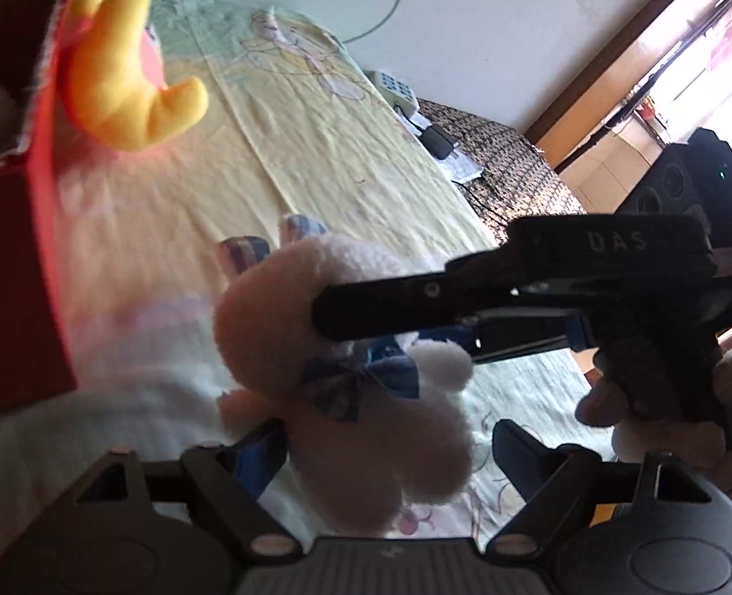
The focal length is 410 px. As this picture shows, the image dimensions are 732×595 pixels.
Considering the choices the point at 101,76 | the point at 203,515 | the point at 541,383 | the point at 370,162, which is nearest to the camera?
the point at 203,515

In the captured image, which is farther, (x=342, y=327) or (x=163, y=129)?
(x=163, y=129)

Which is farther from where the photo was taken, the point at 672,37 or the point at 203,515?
the point at 672,37

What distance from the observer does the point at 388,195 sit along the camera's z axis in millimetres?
366

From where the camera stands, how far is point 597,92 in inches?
44.04

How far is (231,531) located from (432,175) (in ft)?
1.380

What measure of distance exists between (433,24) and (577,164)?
1.799m

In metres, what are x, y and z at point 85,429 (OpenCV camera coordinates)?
(-0.130, 0.057, 0.149)

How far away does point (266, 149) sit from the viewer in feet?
1.068

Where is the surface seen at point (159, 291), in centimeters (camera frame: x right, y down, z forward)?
(-11.5, -0.5, 20.9)

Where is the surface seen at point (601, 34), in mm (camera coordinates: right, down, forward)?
(699, -836, 924)

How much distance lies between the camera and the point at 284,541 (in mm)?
59

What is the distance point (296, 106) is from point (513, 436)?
1.254 ft

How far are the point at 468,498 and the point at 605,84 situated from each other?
4.685 feet

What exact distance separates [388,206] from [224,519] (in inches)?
12.51

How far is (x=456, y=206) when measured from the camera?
0.415 metres

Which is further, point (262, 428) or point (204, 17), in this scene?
point (204, 17)

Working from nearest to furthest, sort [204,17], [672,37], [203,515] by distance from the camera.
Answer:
[203,515]
[204,17]
[672,37]

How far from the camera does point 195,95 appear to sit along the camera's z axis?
0.237 meters

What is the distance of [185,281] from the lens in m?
0.220

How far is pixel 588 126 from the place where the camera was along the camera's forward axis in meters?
1.298

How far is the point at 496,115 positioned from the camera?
1.124 metres

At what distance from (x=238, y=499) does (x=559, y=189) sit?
1.233 metres
